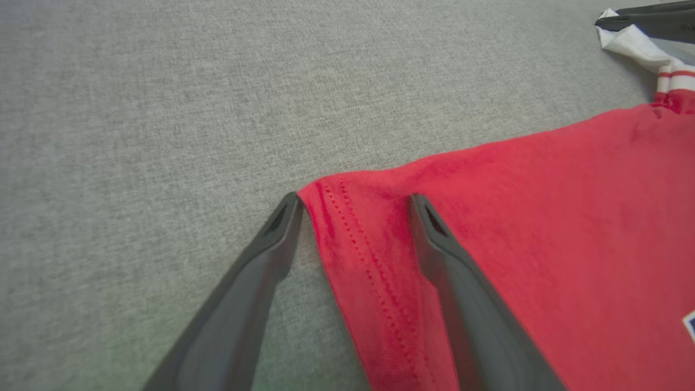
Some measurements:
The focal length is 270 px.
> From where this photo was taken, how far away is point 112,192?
It's roughly 8.7 cm from the lens.
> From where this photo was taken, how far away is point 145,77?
It's roughly 10.7 cm from the lens.
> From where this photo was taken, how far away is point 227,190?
It's roughly 9.5 cm from the lens.
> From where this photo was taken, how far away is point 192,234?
It's roughly 8.6 cm from the lens.
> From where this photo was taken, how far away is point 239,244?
It's roughly 8.8 cm from the lens.
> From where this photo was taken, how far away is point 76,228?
It's roughly 8.0 cm from the lens.
